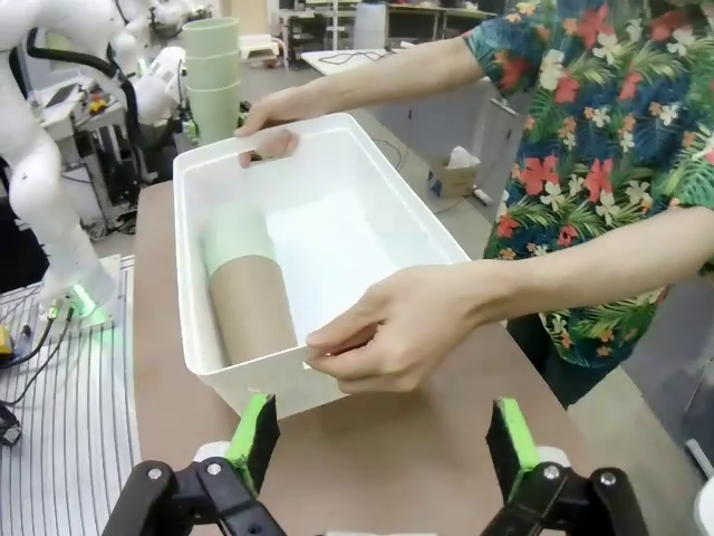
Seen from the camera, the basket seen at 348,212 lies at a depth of 57.8 cm.
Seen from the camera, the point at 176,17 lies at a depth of 172.7 cm.
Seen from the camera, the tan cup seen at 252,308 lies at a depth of 41.4 cm.
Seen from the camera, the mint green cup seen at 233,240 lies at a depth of 47.7 cm.
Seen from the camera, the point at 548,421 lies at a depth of 52.1 cm.
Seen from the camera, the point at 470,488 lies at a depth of 45.7 cm.
